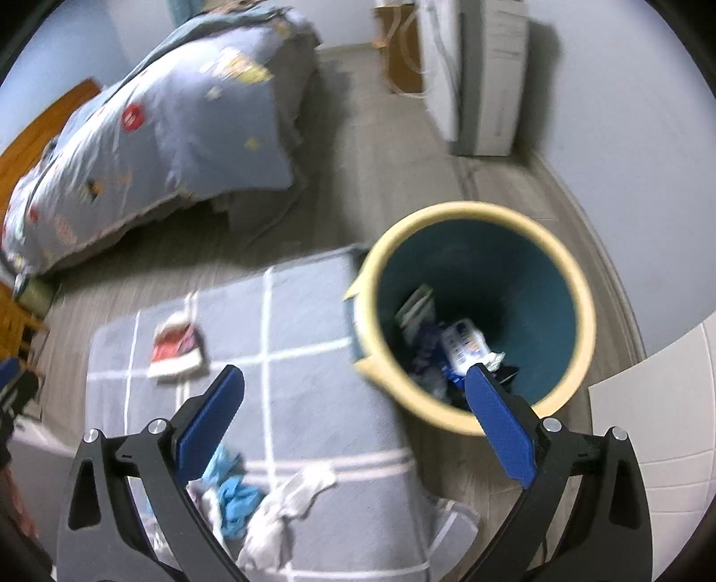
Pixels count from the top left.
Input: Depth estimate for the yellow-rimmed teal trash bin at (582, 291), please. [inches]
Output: 8.9
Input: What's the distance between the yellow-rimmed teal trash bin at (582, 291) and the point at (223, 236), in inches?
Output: 32.9
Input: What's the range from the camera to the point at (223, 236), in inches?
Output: 29.1
